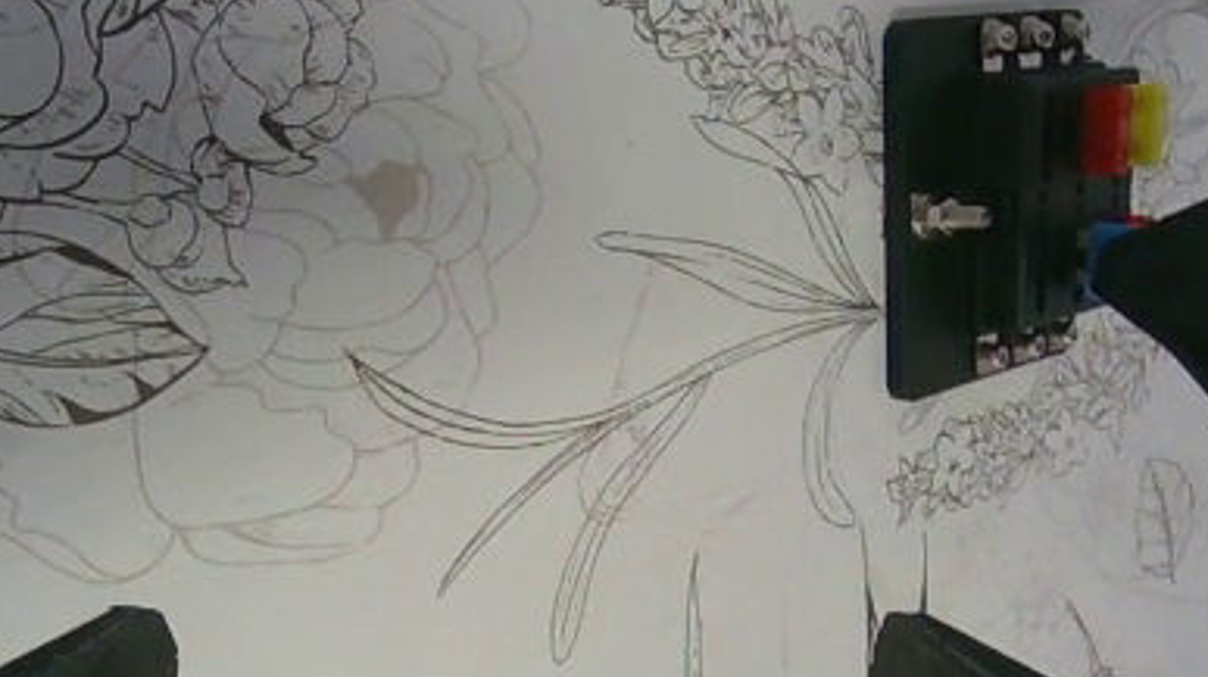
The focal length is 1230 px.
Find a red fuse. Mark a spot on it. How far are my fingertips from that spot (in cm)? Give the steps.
Where the fingertips would meet: pixel (477, 635), depth ≈ 15.0 cm
Red fuse: pixel (1106, 107), depth ≈ 27.2 cm
Ahead = object depth - fingertip depth = 27.2 - 15.0 = 12.2 cm
Right of the fingertips ≈ 13.6 cm
Down from the fingertips ≈ -10.3 cm
Straight-line distance = √(ahead² + right² + down²) = √(12.2² + 13.6² + (-10.3)²) = 21.0 cm
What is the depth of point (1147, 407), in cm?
36.0
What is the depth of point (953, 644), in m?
0.126
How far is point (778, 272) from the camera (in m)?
0.260
